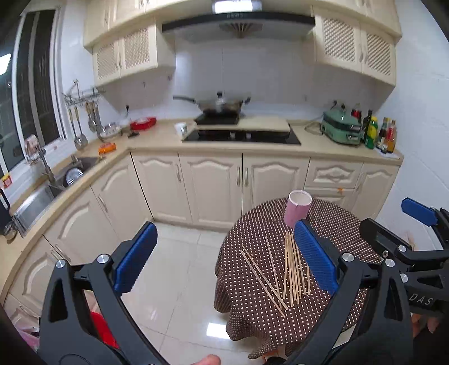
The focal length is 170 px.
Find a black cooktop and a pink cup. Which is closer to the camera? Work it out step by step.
Black cooktop: pixel (198, 134), depth ≈ 117.2 cm
Pink cup: pixel (300, 199), depth ≈ 55.6 cm
Comparison: 55.6 < 117.2
Closer to the camera: pink cup
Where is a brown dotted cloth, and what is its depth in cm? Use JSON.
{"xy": [240, 295], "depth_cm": 36.5}
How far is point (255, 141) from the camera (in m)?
1.02
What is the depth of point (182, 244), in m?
1.29
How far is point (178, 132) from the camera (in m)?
1.17
